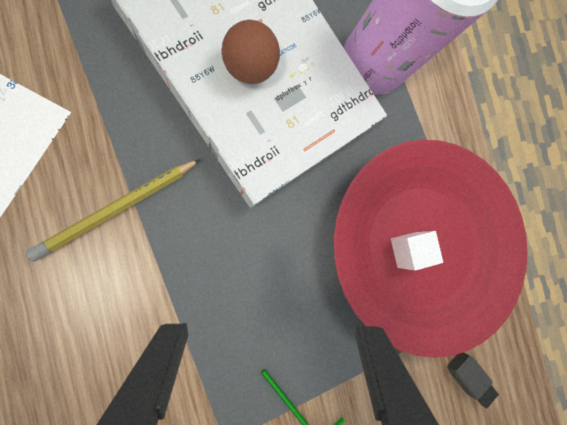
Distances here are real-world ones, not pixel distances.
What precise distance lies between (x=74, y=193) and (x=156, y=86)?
10.9cm

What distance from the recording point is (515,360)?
1.081 ft

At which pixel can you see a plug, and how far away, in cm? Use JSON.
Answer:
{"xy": [472, 379], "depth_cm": 30.2}

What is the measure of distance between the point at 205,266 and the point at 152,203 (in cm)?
6.7

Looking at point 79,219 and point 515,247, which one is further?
point 515,247

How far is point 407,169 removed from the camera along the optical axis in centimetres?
30.9

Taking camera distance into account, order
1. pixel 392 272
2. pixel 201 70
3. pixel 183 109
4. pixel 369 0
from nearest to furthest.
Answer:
pixel 201 70
pixel 183 109
pixel 392 272
pixel 369 0

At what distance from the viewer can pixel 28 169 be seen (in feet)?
0.85

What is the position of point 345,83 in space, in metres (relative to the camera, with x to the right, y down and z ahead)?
(0.053, -0.109, 0.284)

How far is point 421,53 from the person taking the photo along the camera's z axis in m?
0.25

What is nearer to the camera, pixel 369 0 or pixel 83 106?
pixel 83 106

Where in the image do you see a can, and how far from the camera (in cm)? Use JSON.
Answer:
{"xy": [407, 36], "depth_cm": 23.6}

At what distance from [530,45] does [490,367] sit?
1491 millimetres

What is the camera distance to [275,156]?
0.27 meters

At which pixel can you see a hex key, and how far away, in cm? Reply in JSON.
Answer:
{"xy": [289, 401], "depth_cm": 27.9}

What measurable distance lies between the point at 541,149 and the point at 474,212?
127.6 cm

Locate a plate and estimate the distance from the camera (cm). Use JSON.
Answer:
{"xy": [467, 240], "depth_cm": 32.5}

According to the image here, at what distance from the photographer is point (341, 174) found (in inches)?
12.16

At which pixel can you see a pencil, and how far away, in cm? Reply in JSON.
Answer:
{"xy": [107, 212], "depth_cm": 25.8}

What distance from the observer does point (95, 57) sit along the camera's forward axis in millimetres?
275

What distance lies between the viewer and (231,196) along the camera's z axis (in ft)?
0.94

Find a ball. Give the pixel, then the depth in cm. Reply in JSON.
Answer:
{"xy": [251, 51], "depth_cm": 22.8}

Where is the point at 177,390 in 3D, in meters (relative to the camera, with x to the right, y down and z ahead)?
(-0.084, 0.142, 0.266)
